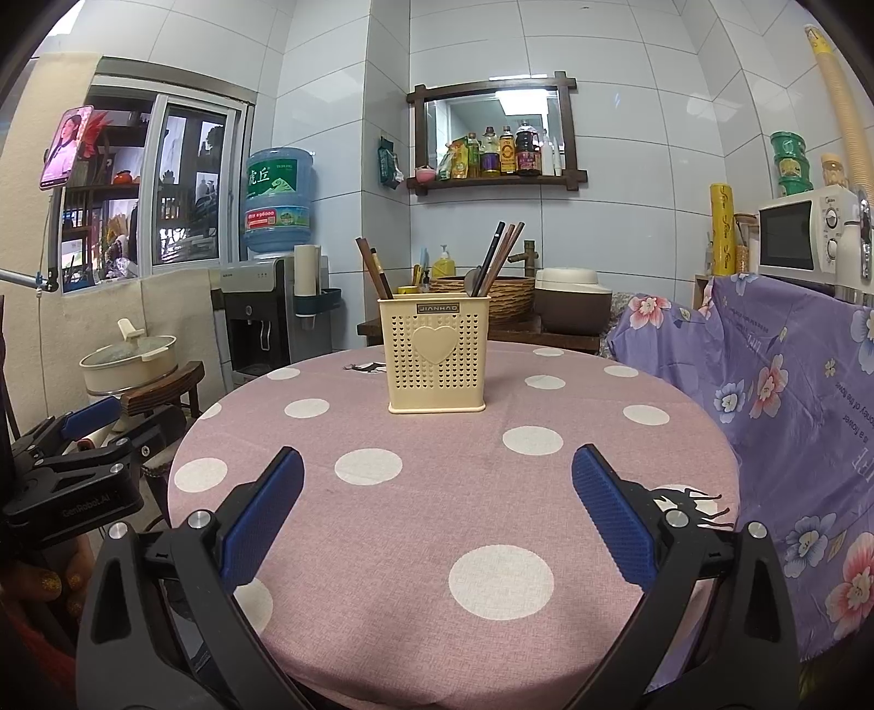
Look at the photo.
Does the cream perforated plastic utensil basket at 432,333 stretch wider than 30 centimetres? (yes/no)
No.
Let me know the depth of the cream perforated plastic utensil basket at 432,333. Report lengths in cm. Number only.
42.6
